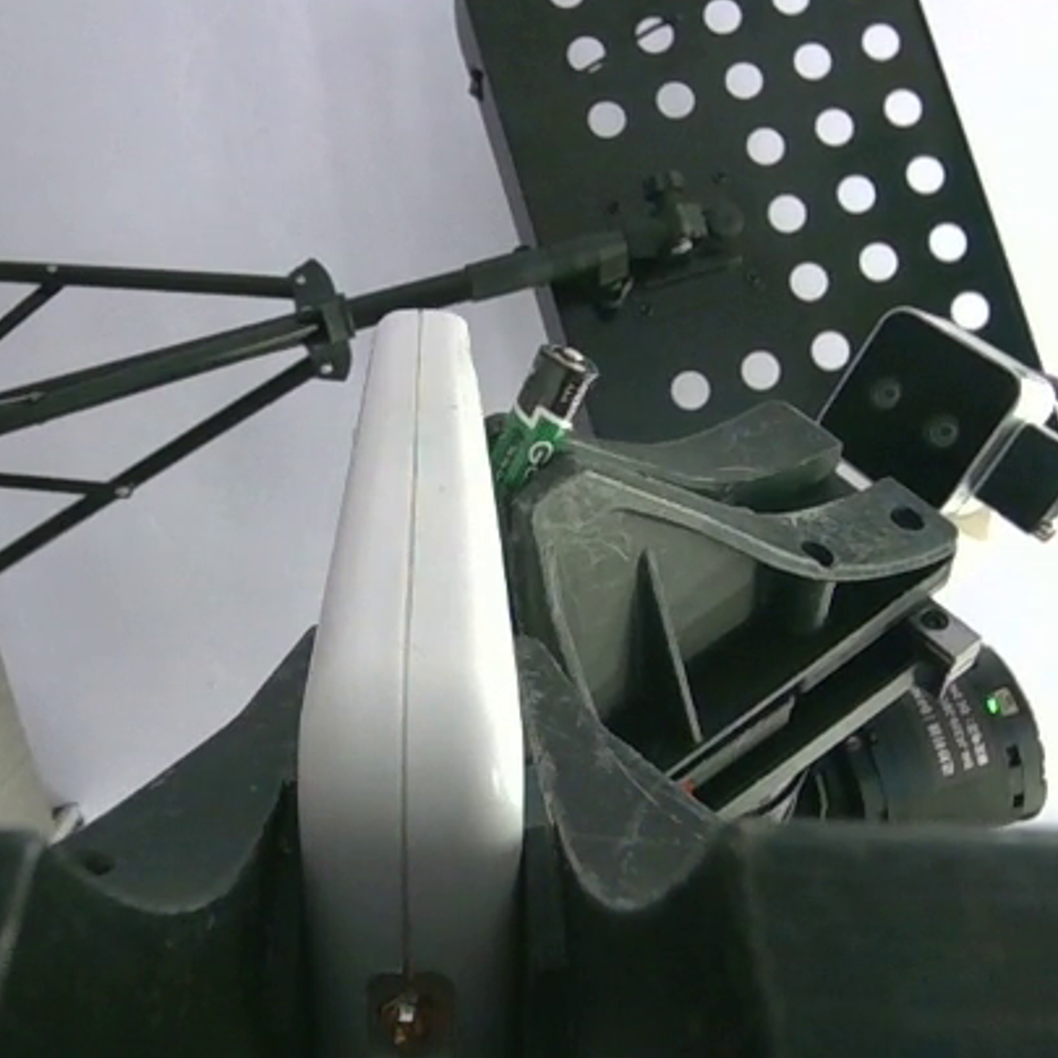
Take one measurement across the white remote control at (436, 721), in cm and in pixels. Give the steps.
Real size ≈ 1.7 cm
Edges: (301, 721), (518, 721)
Size in pixels = 518 - 301 = 217 px
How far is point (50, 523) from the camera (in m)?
0.70
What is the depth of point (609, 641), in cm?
20.7
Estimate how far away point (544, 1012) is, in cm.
8.4
